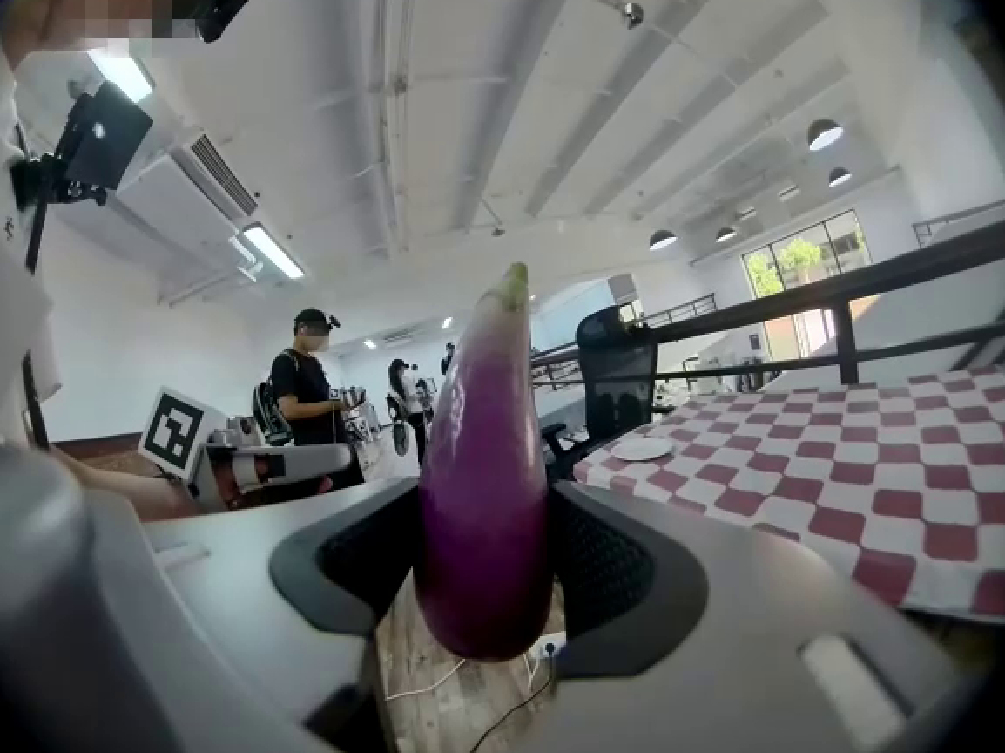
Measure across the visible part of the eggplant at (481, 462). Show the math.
Real size ≈ 4.7 cm
Edge pixels: (421, 465), (541, 460)
Apparent size = sqrt((541 - 421)^2 + (465 - 460)^2) = 120 px
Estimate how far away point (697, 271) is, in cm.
558.6
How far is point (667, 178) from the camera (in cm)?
387.9
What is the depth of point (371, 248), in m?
3.946
